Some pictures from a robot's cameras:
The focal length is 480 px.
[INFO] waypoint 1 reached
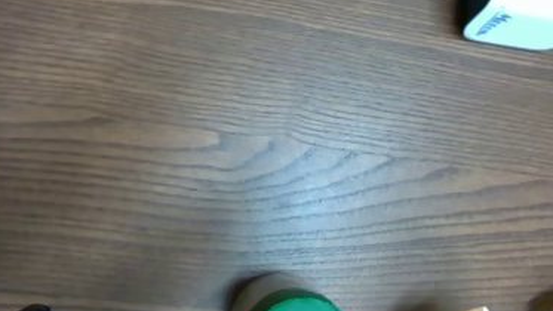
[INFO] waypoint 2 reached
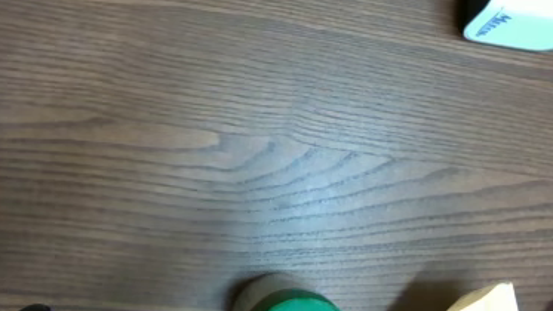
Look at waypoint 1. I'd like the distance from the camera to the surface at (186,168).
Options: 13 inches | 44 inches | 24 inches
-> 13 inches
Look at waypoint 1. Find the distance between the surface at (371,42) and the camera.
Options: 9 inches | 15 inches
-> 15 inches
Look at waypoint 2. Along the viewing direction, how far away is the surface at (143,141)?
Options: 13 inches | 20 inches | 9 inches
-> 13 inches
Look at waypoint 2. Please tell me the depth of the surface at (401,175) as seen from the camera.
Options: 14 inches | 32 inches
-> 14 inches
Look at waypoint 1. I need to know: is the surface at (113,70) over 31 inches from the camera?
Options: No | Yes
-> No
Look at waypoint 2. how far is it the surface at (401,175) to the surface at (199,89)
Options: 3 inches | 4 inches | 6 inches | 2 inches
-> 6 inches
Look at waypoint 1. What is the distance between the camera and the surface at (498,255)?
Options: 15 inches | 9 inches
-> 15 inches
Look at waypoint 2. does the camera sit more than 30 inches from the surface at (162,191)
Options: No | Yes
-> No
